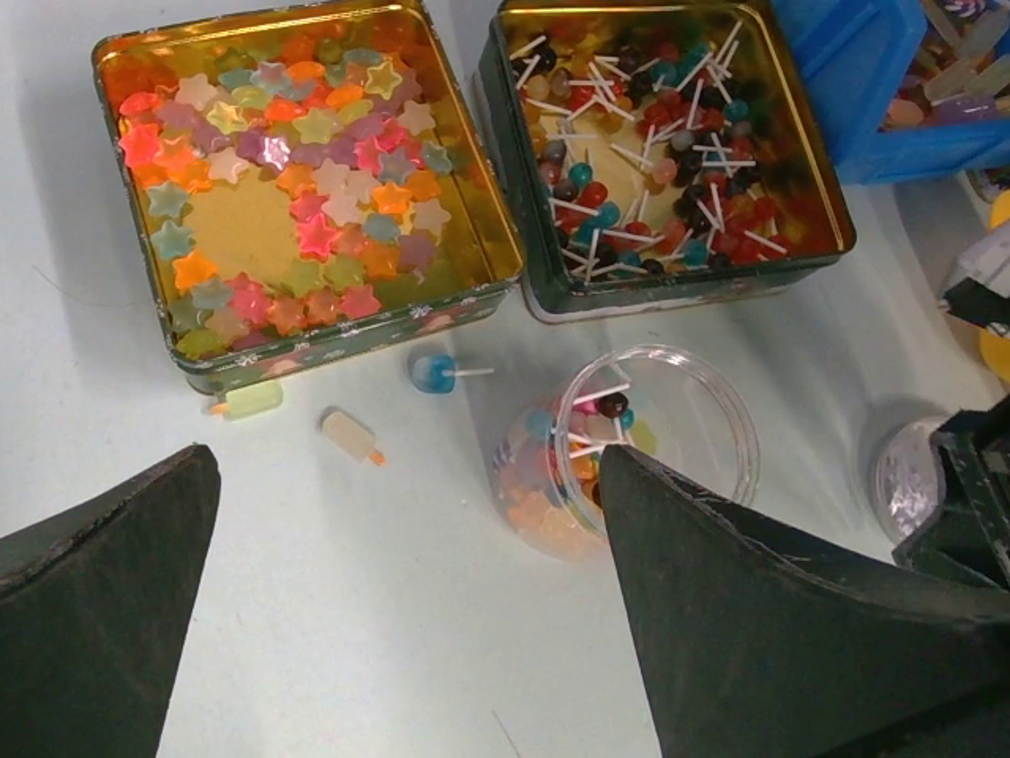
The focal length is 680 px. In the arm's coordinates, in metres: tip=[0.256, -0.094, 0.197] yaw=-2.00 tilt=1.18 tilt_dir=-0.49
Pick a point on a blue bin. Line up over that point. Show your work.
Blue bin: pixel (856, 38)
Going straight down, the gripper lands at: (350, 529)
Gap right in the picture ≈ 0.254 m
Gap up in the picture ≈ 0.244 m
Picture right, in the arm's axes = (cos(yaw), sin(yaw)) = (cos(-2.00), sin(-2.00)) = (-0.416, -0.909)
Picture up, in the arm's axes = (-sin(yaw), cos(yaw)) = (0.909, -0.416)
Move = gap right × picture right + gap up × picture up = 0.254 × (-0.416, -0.909) + 0.244 × (0.909, -0.416) = (0.116, -0.332) m
Target = tip + move = (0.256, -0.094) + (0.116, -0.332) = (0.372, -0.426) m
Distance to move = √(0.116² + (-0.332)²) = 0.352 m
Lined up already (within 0.02 m)? 0.352 ≥ 0.02, so no
